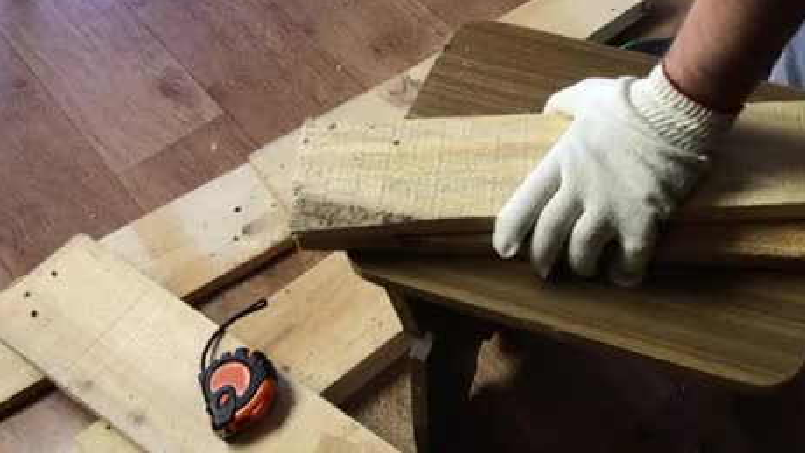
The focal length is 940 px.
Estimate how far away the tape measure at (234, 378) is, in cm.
91.3
